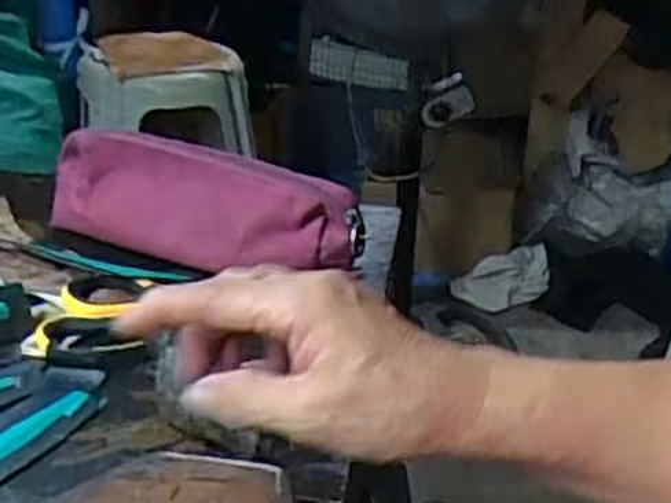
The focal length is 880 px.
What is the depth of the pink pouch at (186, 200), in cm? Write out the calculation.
Endpoints: (56, 173), (356, 245)
Actual size: about 21.5 cm
Size in the image = sqrt((356 - 56)^2 + (245 - 173)^2) = 309 px
Depth = focal length * actual size / size in the image = 880 * 21.5 / 309 = 61.2 cm
